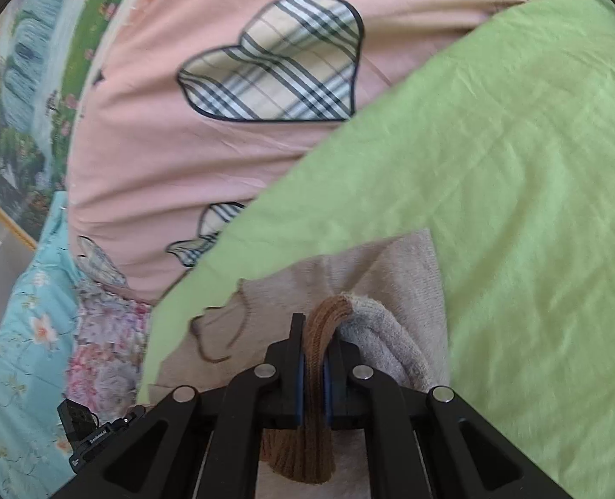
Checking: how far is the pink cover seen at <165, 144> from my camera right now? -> ~11.0 inches
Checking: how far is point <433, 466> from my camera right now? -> ~2.0 inches
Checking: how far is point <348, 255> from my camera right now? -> ~7.4 inches
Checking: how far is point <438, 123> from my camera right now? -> ~7.2 inches
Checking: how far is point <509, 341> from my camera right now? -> ~3.8 inches
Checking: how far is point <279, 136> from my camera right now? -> ~11.1 inches
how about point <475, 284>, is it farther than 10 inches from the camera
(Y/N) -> N
